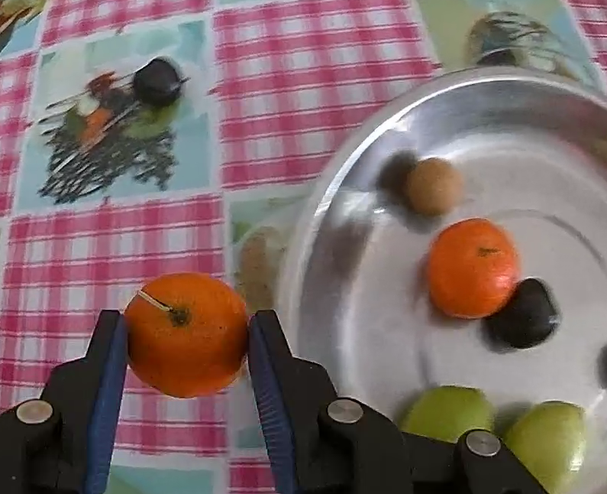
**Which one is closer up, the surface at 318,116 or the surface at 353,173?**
the surface at 353,173

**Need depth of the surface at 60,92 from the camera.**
approx. 25.2 cm

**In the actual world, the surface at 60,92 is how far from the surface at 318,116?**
approx. 16.1 cm

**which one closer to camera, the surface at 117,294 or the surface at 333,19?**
the surface at 117,294

